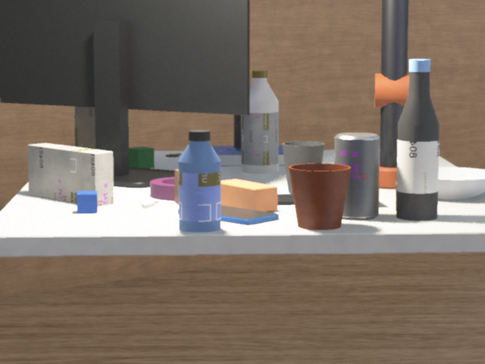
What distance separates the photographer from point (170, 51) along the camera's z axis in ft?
7.06

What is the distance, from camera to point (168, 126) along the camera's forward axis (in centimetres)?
524.8

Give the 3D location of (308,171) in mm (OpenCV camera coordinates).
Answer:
(91, -15, 1717)

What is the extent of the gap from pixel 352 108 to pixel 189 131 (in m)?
4.13

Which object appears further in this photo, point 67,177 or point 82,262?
point 82,262

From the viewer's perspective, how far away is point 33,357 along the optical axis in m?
4.07

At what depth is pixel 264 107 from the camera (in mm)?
2302

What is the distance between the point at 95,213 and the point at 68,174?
12.9cm

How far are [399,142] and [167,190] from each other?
395 mm

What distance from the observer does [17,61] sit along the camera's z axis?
2.33 metres

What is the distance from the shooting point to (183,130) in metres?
5.29

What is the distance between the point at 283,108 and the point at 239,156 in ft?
10.40

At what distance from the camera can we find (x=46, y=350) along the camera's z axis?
4.14m

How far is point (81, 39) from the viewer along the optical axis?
224.6 centimetres

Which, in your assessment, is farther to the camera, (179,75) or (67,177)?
(179,75)

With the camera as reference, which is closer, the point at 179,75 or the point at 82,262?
the point at 179,75

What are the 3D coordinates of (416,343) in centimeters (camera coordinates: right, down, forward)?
(58.8, 54.4, 423.3)

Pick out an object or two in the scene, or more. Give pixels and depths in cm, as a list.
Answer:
- cup [319,194]: 172.3 cm
- block [249,195]: 187.6 cm
